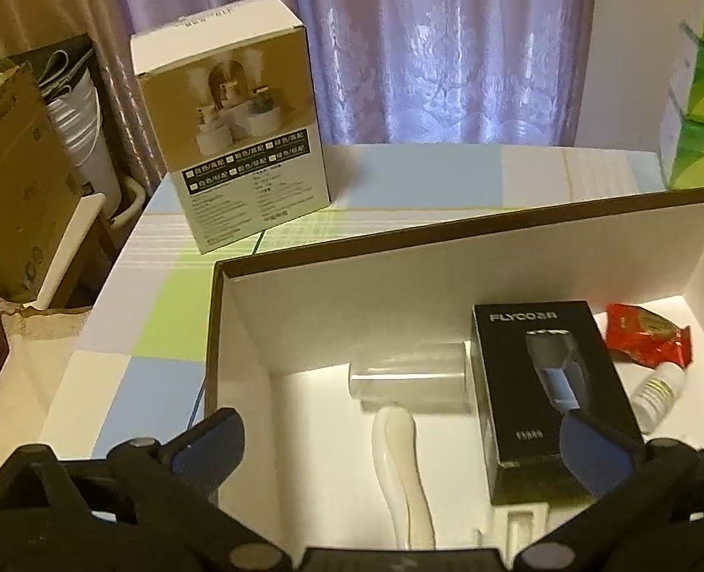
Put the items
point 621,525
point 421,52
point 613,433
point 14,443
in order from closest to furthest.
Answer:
point 621,525, point 613,433, point 14,443, point 421,52

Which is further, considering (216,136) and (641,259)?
(216,136)

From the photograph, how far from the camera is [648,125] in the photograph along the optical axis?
1012mm

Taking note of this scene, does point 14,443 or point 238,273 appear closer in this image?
point 238,273

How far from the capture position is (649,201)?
26.9 cm

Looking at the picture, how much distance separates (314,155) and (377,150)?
123 mm

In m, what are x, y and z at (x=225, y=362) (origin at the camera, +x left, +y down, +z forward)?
(0.065, 0.038, 0.248)

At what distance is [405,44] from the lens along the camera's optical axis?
124.0 cm

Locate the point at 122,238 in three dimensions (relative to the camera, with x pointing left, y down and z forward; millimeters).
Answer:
(667, -137, 1337)

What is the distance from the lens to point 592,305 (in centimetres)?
33.8

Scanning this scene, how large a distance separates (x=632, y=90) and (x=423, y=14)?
22.29 inches

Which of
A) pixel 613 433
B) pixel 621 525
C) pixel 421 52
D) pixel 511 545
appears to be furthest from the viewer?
pixel 421 52

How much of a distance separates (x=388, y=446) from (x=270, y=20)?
324mm

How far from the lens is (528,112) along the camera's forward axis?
1.29m

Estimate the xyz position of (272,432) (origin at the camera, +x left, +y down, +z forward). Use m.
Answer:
(0.053, 0.095, 0.316)

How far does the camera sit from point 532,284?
0.31m

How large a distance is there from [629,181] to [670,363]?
0.24 meters

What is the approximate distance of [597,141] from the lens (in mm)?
1198

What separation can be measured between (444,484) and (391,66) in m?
1.25

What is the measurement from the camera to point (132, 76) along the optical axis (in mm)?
1253

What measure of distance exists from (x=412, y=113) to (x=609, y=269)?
1.19 m

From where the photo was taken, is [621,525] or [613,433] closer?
[621,525]

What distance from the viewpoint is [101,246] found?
1.24 meters
